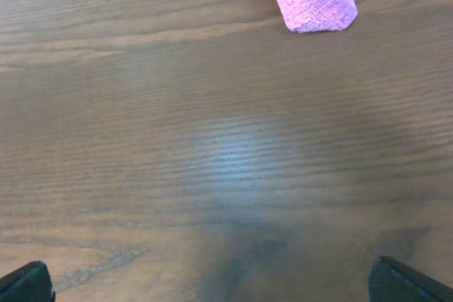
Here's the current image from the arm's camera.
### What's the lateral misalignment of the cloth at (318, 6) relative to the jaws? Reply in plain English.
Centering the tool tip on the cloth at (318, 6) calls for a sideways translation of 0.087 m to the right.

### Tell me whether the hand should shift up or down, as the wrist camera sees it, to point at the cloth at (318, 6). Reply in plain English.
For pointing at the cloth at (318, 6), the required shift in the wrist image is up.

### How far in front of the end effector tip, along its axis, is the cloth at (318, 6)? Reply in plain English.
Only counting the approach direction, the cloth at (318, 6) is forward of the fingertip plane by 0.207 m.

